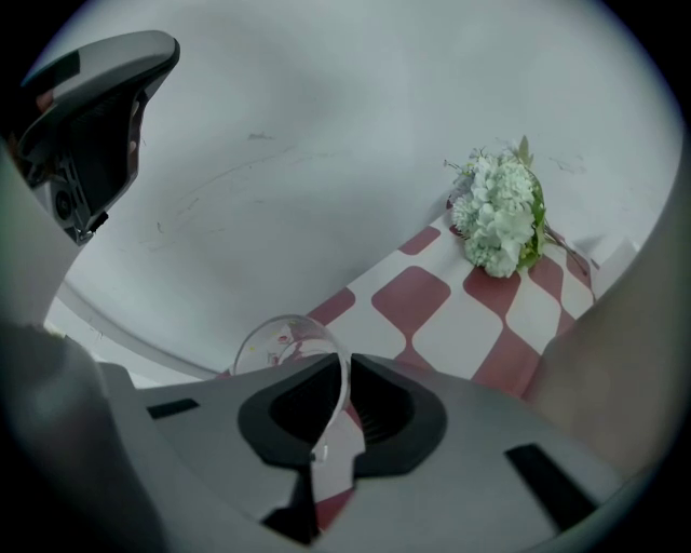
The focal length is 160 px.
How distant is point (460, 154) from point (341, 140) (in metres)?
0.281

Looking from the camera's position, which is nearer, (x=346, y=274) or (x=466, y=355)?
(x=466, y=355)

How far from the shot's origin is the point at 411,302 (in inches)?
6.85

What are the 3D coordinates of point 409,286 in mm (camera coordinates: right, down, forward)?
(75, 14, 187)

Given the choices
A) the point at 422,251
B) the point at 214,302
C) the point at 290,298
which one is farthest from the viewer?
the point at 290,298

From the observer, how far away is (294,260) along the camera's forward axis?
0.378 meters

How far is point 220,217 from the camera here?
0.250 m

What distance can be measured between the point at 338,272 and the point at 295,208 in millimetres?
215

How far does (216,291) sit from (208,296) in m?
0.022

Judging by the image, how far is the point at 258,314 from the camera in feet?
1.249

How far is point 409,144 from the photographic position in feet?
1.200

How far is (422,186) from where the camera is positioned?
43.2 centimetres

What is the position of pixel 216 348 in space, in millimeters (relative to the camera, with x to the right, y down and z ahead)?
(-346, 196, 344)

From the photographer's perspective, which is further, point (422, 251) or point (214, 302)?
point (214, 302)

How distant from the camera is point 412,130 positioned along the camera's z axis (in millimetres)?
336

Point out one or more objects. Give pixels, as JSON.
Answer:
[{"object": "clear cup", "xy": [283, 345]}]

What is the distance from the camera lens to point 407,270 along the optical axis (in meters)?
0.202

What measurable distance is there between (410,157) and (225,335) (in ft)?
2.292
